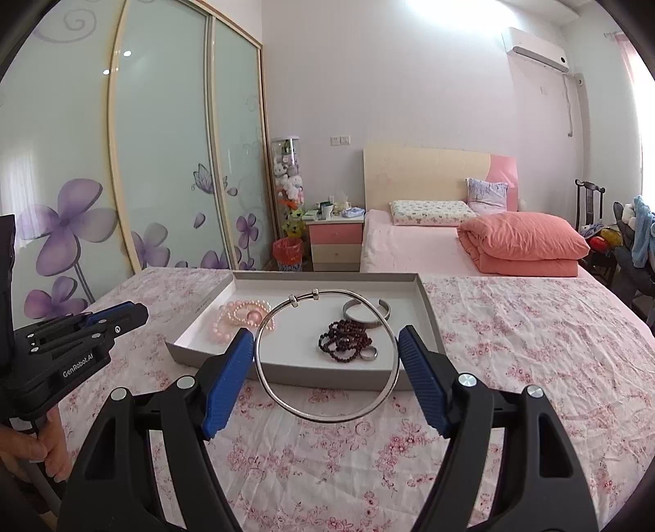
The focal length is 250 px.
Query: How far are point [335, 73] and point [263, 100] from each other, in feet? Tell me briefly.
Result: approx 2.4 ft
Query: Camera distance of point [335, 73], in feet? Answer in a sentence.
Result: Its depth is about 5.9 ft.
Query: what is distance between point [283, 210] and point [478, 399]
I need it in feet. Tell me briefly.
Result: Roughly 7.6 ft.
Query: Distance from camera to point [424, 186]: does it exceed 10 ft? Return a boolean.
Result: false
